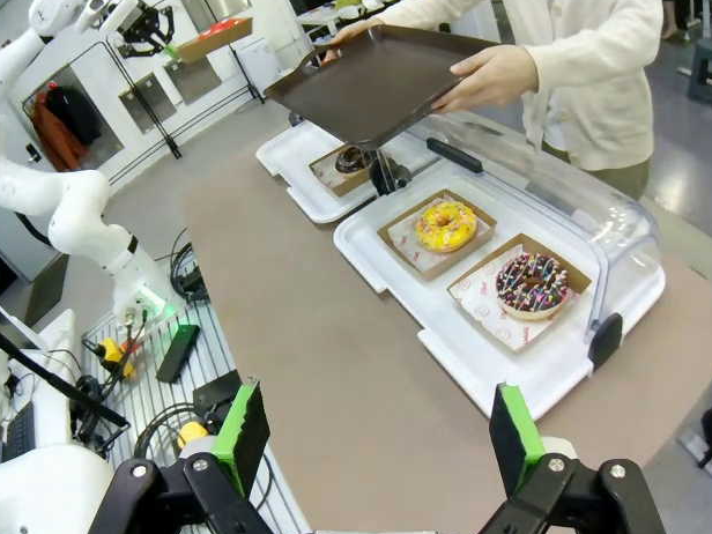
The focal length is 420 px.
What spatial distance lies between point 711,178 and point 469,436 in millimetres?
2102

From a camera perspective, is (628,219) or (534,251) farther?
(534,251)

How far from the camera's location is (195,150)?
3.616 meters

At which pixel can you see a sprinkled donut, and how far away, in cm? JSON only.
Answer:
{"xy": [531, 282], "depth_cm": 49.1}

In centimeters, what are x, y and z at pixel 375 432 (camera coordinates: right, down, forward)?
(2.3, 19.9, 47.7)

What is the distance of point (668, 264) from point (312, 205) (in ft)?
2.094

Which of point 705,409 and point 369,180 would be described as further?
point 705,409

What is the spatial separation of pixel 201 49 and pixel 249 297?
1.467 feet

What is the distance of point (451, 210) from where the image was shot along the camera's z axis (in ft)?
2.075

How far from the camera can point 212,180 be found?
1102mm

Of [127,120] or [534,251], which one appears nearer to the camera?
[534,251]

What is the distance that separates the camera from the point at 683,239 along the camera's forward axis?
1.408 meters

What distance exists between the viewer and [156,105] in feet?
11.932

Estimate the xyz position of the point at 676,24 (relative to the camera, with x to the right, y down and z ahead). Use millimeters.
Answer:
(2820, -2175, 2451)

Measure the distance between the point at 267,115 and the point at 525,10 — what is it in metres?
3.254

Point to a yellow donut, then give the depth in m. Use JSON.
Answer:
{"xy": [447, 225], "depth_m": 0.616}

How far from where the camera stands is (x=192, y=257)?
1111 mm

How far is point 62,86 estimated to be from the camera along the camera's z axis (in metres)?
3.032

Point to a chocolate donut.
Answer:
(351, 158)

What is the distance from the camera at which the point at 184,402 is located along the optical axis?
75.9 centimetres
